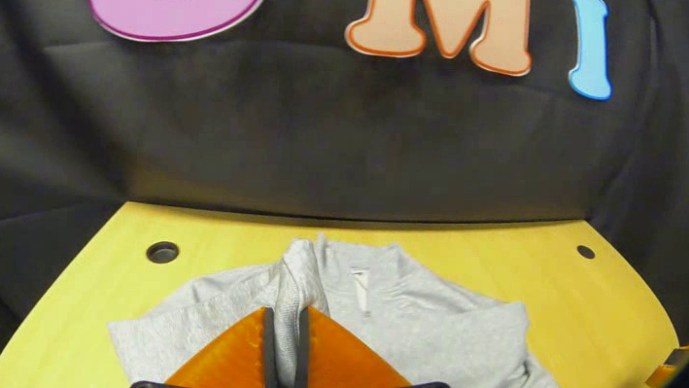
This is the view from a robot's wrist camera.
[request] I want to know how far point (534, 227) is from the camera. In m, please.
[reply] 0.603 meters.
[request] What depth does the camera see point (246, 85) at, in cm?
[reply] 37.1 centimeters.
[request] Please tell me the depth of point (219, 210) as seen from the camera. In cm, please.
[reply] 50.5 centimeters.
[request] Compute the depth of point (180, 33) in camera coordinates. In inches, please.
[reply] 11.8 inches.
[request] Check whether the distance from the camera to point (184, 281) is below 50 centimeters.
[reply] Yep.
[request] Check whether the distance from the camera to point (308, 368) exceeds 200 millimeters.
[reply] Nope.
